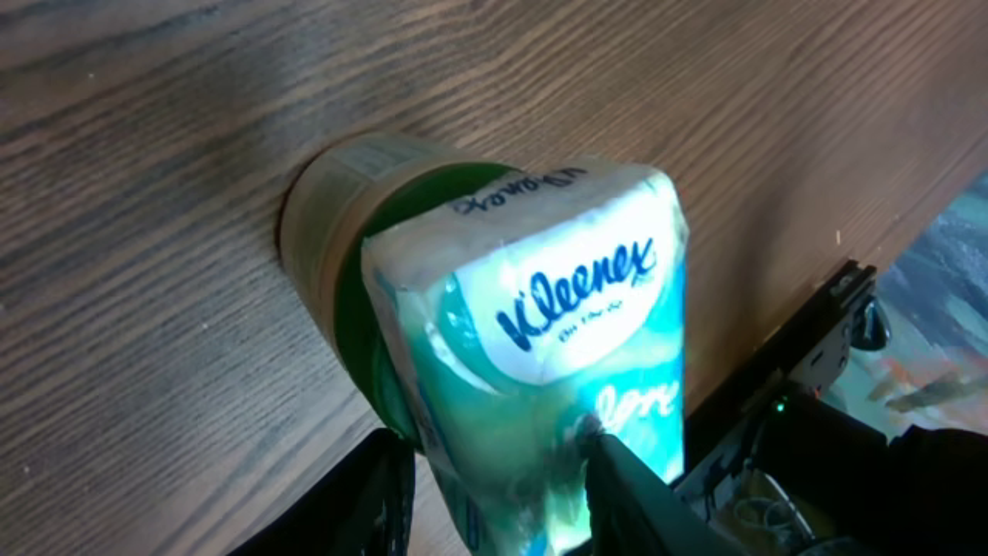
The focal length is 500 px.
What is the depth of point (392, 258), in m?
0.07
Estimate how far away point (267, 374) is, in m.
0.17
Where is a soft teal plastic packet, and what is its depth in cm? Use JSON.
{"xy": [527, 280], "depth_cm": 6.9}
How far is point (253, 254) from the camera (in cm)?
15.3
